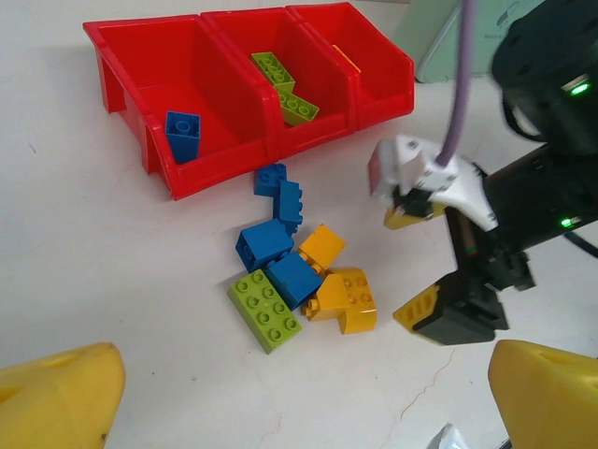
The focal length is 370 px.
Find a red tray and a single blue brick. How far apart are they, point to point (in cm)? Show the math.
Red tray: pixel (215, 168), depth ≈ 34.2 cm
Single blue brick: pixel (182, 136), depth ≈ 34.3 cm
Offset across the image ≈ 4.4 cm
Depth offset = 34.3 - 34.2 = 0.1 cm
Distance = √(offset across the image² + depth offset²) = √(4.4² + 0.1²) = 4.4 cm
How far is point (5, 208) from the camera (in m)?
0.301
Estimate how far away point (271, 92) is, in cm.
36.0
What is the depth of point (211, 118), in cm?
42.2
